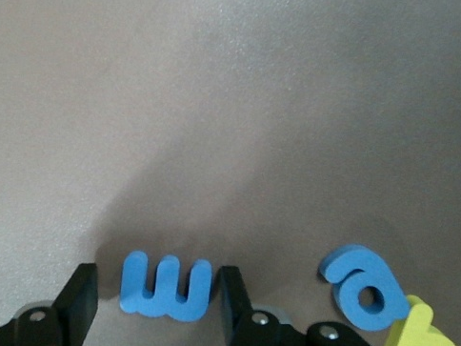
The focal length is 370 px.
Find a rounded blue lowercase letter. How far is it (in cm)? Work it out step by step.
Pixel: (364, 289)
Edge pixels: (340, 247), (386, 327)
Apparent size = √((386 − 340)² + (327 − 247)²) = 92 px
True size ≈ 3.4 cm
Depth = focal length × true size / apparent size = 370 × 3.4 / 92 = 13.7 cm
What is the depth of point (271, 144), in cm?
15.1
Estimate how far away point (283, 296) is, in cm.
15.2
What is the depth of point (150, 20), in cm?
15.5
